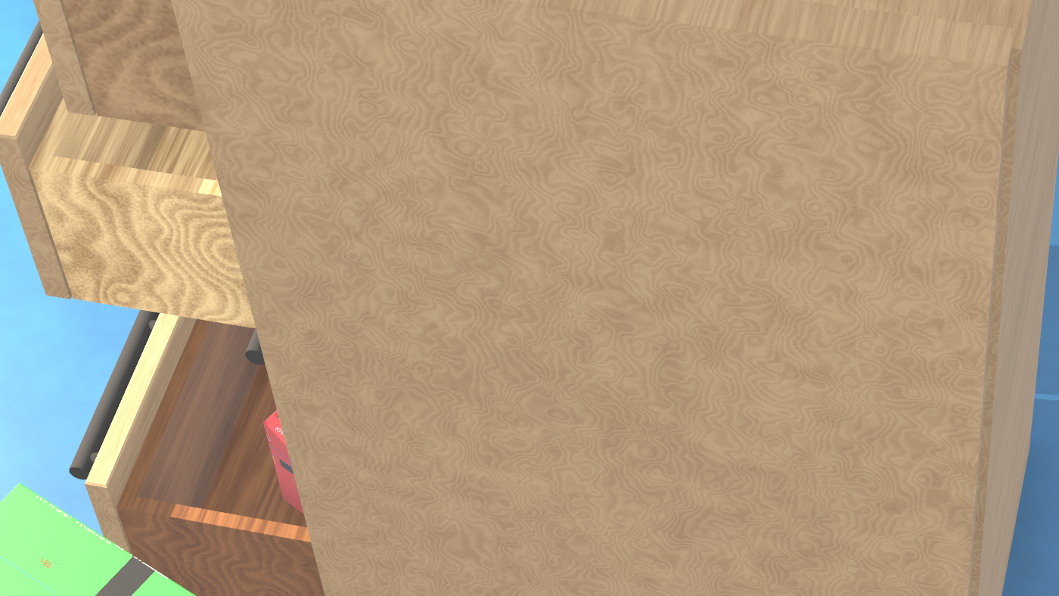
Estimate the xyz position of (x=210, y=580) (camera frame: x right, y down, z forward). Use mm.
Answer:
(-164, 145, 1417)

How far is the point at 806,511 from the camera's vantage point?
1.175 m

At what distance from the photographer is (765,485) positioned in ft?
3.832

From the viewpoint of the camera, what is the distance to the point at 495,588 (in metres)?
1.292

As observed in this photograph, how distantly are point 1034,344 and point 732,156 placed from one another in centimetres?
40.1

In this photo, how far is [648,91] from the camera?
0.994m

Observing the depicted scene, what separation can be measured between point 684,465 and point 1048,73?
0.224 m

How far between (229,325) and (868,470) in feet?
1.514

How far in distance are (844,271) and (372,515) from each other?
31.6 cm

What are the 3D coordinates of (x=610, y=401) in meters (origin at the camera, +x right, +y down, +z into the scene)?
(0.034, 0.043, 1.150)

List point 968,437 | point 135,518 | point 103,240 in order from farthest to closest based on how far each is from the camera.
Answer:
1. point 135,518
2. point 103,240
3. point 968,437

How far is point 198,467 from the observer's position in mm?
1471

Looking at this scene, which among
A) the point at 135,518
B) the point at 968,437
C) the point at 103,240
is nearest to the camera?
the point at 968,437

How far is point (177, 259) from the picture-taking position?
1203 mm

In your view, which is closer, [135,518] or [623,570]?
[623,570]

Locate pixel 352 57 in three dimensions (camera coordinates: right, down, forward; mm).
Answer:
(-66, -89, 1022)

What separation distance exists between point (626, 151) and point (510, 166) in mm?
50

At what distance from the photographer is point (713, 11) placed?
0.964 m

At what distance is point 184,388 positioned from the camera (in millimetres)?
1430

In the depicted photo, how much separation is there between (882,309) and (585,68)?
0.516 feet

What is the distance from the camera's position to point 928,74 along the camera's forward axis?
0.949 metres

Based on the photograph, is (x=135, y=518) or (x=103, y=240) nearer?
(x=103, y=240)

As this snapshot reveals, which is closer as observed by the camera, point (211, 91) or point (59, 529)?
point (211, 91)
